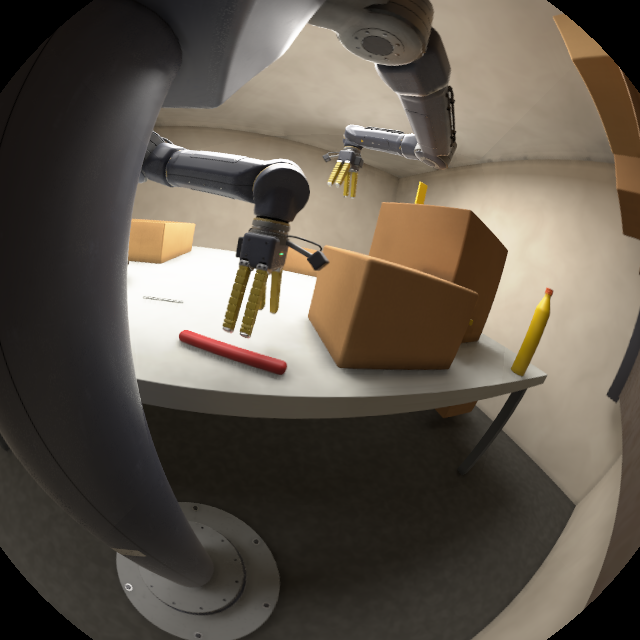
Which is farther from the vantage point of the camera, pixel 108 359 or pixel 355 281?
pixel 355 281

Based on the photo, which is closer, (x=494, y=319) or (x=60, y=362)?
(x=60, y=362)

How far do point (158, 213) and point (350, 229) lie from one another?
2.88m

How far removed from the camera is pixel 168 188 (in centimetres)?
246.5

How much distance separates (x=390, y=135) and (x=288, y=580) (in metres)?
1.47

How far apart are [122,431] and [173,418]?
1.14 meters

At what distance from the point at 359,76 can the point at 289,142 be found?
1.88 meters

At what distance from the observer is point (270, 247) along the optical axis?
1.073ft

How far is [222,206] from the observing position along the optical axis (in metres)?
2.80

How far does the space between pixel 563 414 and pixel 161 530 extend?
6.877ft

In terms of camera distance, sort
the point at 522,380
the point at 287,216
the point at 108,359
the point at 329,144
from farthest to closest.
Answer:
the point at 329,144 > the point at 522,380 > the point at 287,216 > the point at 108,359

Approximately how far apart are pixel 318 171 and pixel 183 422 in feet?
11.05

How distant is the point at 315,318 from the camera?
621mm

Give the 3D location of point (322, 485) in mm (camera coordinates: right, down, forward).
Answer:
(11, 731, 867)

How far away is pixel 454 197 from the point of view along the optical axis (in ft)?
7.14

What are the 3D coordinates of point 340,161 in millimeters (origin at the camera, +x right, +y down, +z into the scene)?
(71, -545, 685)

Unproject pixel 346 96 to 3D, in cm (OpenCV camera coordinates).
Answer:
(23.2, -195.4, 140.0)

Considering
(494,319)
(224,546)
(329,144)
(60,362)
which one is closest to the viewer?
(60,362)

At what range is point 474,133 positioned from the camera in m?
1.29

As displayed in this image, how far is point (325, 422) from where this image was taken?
128.0 cm

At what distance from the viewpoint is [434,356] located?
1.715ft

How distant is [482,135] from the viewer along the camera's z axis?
1259 millimetres

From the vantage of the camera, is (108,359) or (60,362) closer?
(60,362)
